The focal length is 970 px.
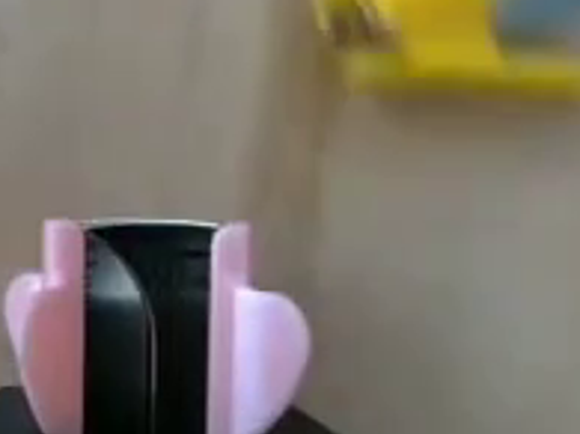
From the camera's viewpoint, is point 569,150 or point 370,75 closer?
point 370,75

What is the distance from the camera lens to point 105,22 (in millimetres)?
119

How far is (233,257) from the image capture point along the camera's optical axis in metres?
0.097

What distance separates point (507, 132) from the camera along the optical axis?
0.454ft

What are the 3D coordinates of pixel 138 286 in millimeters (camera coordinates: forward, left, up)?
(95, 15, -7)

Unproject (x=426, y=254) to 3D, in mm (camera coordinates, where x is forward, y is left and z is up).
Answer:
(134, -17, -5)

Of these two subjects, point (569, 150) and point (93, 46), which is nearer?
point (93, 46)

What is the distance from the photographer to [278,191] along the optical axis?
127 mm

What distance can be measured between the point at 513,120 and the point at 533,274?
2.1 cm

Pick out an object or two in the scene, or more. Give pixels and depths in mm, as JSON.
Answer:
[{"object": "pink staple remover", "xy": [153, 387], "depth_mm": 95}]

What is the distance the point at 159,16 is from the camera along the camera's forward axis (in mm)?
121

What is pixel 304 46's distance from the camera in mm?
128

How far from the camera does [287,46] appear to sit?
127 millimetres

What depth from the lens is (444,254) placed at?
0.135m

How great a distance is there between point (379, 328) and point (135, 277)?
0.150 feet
